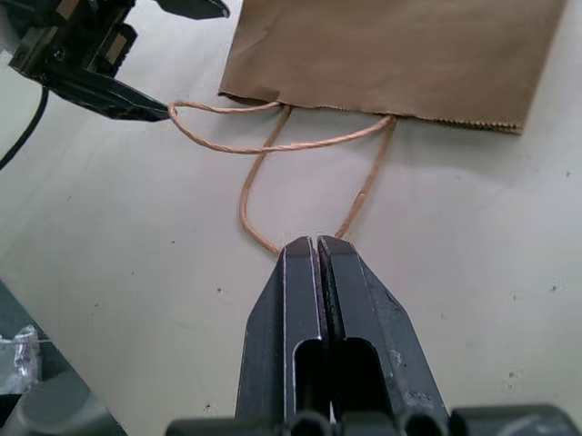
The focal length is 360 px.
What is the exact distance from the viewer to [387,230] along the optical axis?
172 millimetres

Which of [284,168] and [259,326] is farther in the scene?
[284,168]

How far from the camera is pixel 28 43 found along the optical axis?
0.602 ft

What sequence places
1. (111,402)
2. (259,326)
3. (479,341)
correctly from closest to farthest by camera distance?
(259,326)
(479,341)
(111,402)

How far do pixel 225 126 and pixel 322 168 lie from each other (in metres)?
0.09

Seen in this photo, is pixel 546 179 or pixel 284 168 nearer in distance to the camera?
pixel 546 179

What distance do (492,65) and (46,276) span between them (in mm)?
306

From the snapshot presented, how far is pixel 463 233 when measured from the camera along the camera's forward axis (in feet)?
0.52

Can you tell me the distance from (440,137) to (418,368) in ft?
0.50

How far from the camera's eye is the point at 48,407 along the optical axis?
1.058 feet

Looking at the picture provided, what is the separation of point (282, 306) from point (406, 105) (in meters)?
0.16

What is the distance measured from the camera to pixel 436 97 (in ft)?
0.60

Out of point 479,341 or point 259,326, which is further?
point 479,341

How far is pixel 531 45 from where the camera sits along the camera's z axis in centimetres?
16.3

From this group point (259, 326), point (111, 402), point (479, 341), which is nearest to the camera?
point (259, 326)

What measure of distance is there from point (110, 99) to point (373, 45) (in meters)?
0.15

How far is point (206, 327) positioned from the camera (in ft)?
0.61

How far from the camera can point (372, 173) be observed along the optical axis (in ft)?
0.62

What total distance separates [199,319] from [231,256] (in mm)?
37

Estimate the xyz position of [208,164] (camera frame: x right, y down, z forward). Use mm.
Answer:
(-52, -36, 242)

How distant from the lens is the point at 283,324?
0.07m

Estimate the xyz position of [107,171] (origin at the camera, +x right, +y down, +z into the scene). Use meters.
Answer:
(-0.143, -0.037, 0.285)

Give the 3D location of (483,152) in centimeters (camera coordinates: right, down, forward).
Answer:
(9.4, -3.2, 17.1)
